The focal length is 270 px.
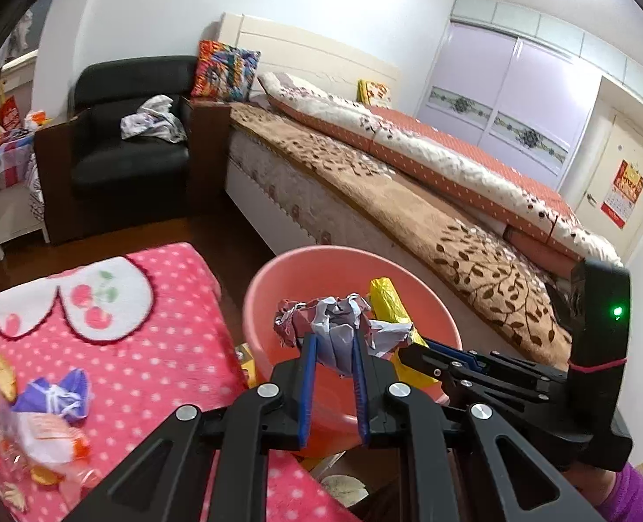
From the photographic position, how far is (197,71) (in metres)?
1.078

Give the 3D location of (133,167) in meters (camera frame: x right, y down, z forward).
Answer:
(-0.768, -0.385, 0.849)

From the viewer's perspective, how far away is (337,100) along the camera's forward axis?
4.763ft

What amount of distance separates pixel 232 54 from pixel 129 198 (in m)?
0.982

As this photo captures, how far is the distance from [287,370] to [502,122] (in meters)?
2.918

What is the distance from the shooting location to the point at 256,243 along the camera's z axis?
1160 mm

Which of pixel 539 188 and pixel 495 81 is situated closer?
pixel 539 188

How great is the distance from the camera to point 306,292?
0.327 metres

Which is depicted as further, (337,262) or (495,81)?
(495,81)

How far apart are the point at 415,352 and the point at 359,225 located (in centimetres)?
46.9

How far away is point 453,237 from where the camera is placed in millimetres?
509

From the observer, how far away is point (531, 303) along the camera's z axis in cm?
39.0

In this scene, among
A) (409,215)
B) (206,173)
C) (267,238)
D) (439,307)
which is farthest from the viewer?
(206,173)

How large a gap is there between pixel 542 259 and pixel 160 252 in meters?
0.770

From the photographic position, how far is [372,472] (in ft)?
1.751

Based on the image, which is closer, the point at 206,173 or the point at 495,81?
the point at 206,173

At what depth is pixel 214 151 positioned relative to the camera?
1053 mm

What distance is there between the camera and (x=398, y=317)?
0.665 feet

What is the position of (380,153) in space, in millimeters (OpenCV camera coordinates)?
(186, -345, 802)

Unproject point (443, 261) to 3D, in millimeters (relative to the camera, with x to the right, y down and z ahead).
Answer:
(226, 0, 462)

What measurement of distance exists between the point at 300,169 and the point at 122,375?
0.675 m

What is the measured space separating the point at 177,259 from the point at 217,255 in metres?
0.813

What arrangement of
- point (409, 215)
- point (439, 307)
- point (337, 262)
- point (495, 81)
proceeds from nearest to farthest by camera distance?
1. point (439, 307)
2. point (337, 262)
3. point (409, 215)
4. point (495, 81)
